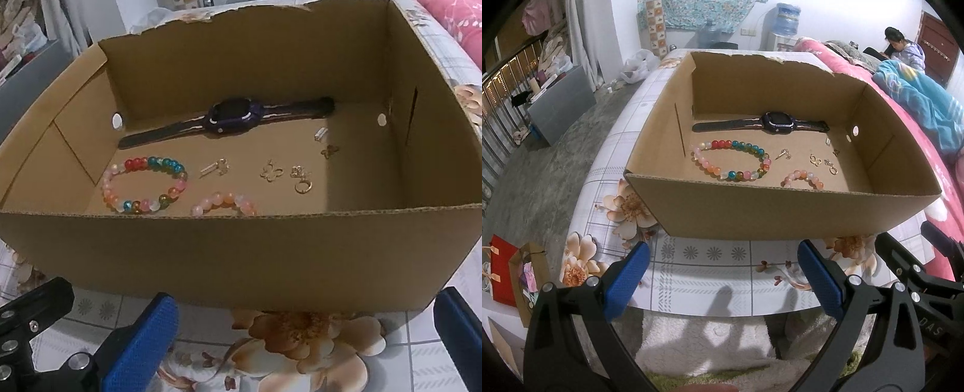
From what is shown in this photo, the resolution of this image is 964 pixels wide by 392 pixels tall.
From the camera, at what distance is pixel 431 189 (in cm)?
15.1

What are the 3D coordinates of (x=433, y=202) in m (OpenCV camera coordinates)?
(0.101, 0.003, 0.146)

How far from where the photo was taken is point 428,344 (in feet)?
0.484

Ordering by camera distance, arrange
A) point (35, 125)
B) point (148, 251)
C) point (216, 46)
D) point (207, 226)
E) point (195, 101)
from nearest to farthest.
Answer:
1. point (207, 226)
2. point (148, 251)
3. point (35, 125)
4. point (216, 46)
5. point (195, 101)

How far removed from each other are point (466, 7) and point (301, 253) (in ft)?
1.850

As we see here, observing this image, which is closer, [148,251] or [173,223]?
[173,223]

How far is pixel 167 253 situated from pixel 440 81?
0.153 metres

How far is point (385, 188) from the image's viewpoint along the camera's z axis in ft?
0.739

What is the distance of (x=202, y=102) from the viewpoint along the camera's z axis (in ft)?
1.096

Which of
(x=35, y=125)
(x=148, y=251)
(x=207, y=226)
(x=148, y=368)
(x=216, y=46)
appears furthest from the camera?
(x=216, y=46)

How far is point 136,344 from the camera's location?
80 mm

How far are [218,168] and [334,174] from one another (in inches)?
3.96

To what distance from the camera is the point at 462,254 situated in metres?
0.103

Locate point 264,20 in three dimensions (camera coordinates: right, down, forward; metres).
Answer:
(0.015, -0.156, 0.253)

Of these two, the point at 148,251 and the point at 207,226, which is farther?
the point at 148,251

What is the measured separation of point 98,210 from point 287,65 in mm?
227

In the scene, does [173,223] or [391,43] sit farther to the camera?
[391,43]

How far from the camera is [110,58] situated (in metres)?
0.306

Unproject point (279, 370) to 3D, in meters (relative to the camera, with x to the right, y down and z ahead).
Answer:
(0.019, 0.102, 0.165)

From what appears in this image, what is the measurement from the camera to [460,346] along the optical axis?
0.070 metres

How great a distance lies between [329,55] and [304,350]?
24.6 cm

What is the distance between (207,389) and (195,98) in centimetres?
27.5

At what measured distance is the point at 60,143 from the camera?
25.8 centimetres
